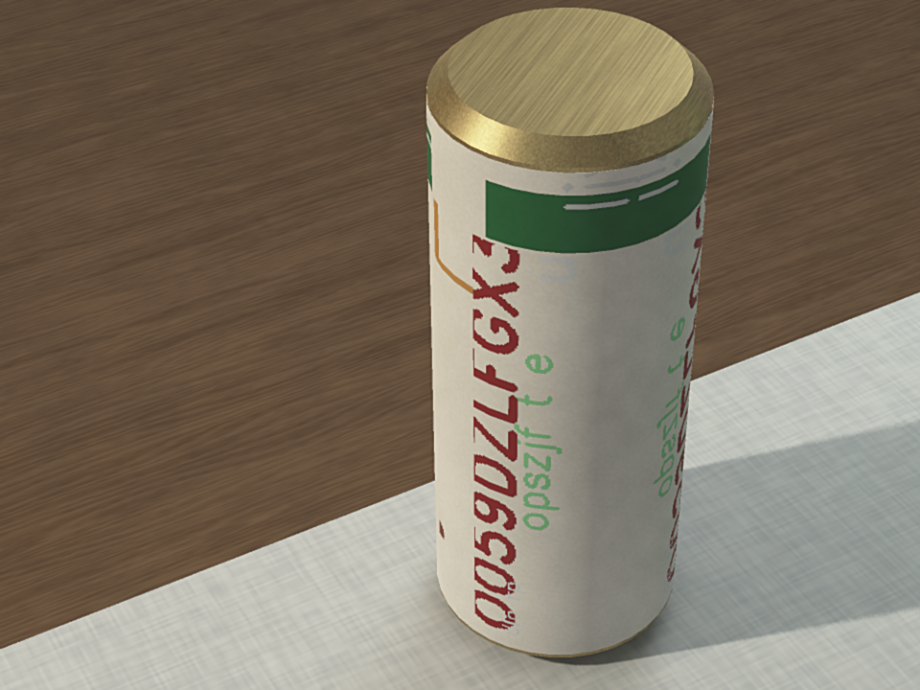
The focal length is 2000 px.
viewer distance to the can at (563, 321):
0.4m
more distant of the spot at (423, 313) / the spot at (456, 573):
the spot at (423, 313)
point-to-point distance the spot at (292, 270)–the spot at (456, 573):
1.6m
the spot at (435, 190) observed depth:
0.4m
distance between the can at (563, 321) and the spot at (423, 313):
1.6m
